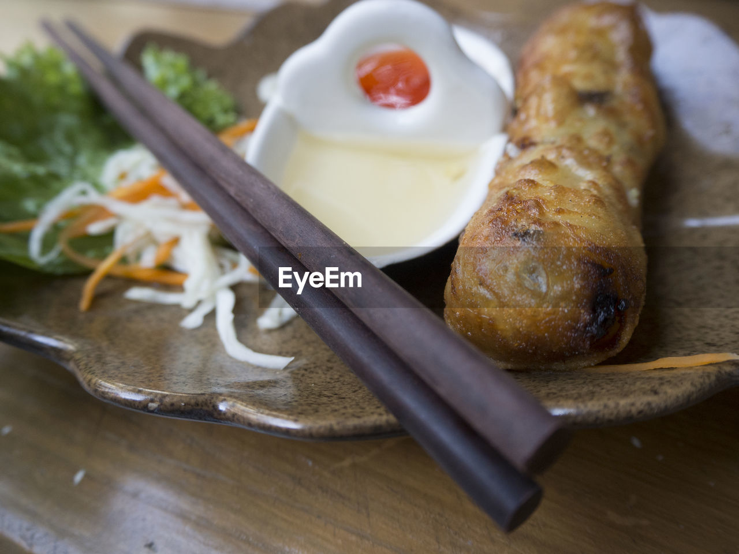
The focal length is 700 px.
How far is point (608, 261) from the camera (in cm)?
21.0
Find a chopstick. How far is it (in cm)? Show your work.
Position in the image: (338, 329)
Endpoints: (47, 22), (527, 517)
Size in pixels = √((527 − 47)² + (517 − 22)²) = 690 px
True size ≈ 19.0 cm
Distance = focal length × true size / size in pixels = 700 × 19.0 / 690 = 19.3 cm
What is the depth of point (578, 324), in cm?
20.5
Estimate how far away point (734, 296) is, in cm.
24.3
